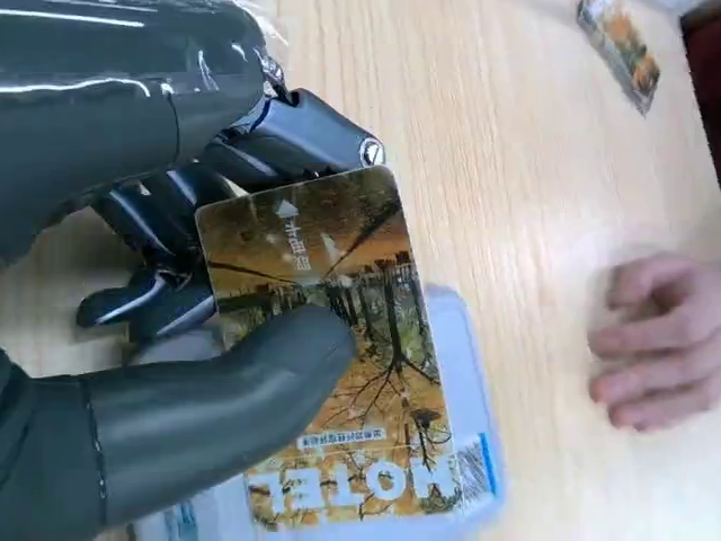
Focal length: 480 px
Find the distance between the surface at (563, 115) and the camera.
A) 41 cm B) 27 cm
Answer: B
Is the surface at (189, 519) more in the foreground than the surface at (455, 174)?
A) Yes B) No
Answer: A
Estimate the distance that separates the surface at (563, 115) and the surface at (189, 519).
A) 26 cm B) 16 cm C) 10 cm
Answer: A
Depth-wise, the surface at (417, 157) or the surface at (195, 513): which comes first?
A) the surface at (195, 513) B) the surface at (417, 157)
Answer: A
